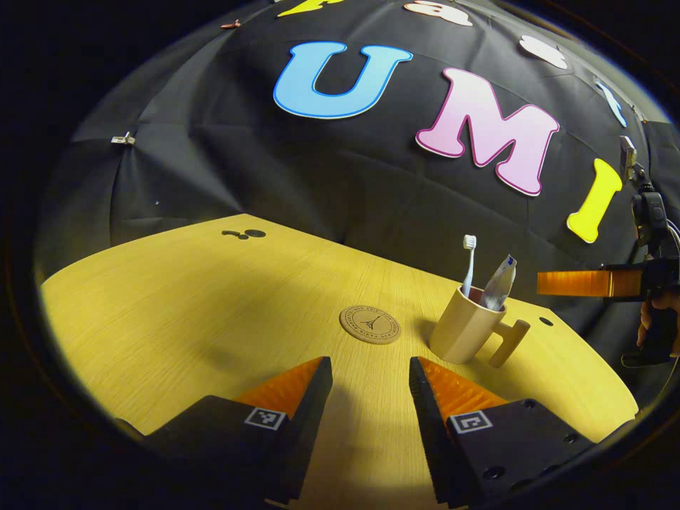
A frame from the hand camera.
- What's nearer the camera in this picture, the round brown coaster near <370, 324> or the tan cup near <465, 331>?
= tan cup
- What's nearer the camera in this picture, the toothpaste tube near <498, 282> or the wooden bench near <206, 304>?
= toothpaste tube
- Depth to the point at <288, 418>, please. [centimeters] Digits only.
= 7.1
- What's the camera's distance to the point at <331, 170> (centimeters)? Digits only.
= 50.8
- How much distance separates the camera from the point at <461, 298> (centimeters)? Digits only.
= 23.2
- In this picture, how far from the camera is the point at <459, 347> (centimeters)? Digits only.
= 23.1
